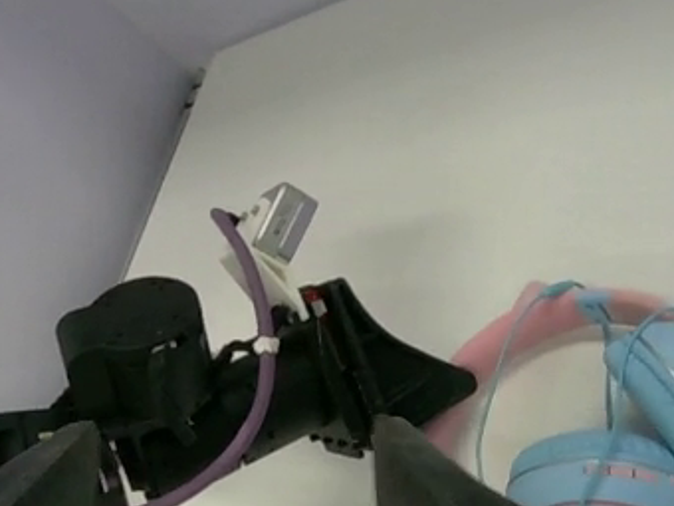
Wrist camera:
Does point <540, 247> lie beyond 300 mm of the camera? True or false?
True.
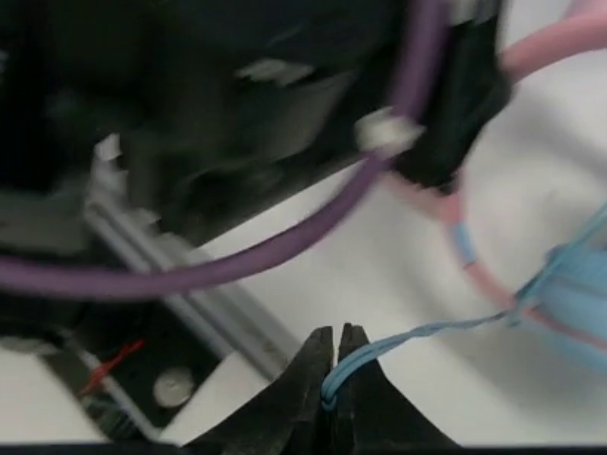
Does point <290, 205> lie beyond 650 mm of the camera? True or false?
False.
